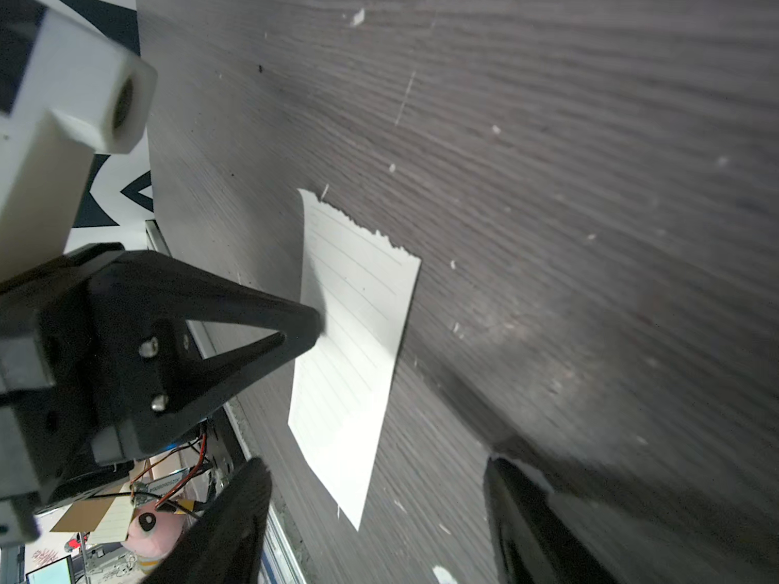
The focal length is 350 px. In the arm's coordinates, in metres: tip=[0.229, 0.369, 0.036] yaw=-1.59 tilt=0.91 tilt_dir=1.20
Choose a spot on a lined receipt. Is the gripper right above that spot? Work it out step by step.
Lined receipt: pixel (359, 276)
Spot straight below the gripper: (445, 440)
Offset right in the image ≈ -0.043 m
Offset up in the image ≈ 0.043 m
Image right, in the arm's axes = (cos(yaw), sin(yaw)) = (cos(-1.59), sin(-1.59)) = (-0.019, -1.000)
Image up, in the arm's axes = (-sin(yaw), cos(yaw)) = (1.000, -0.019)
Move = offset right · image right + offset up · image up = -0.043 · (-0.019, -1.000) + 0.043 · (1.000, -0.019) = (0.044, 0.042) m
New position = tip + move = (0.229, 0.369) + (0.044, 0.042) = (0.273, 0.411) m
Length of the move = √(0.044² + 0.042²) = 0.061 m
Lined up (within 0.02 m)? 0.061 ≥ 0.02, so no
